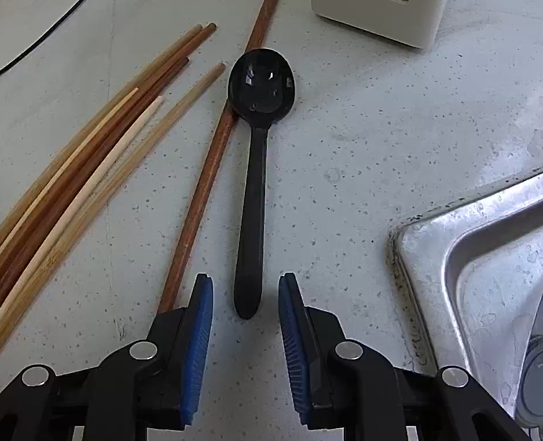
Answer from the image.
Estimate depth: the spot at <322, 437>. -> Around 11.4 cm
Distance of the black spoon at <257, 157> from the lens? -> Around 15.5 cm
I'd like to know the distance between the black spoon at <257, 157> and the spot at <322, 437>. -> Around 11.9 cm
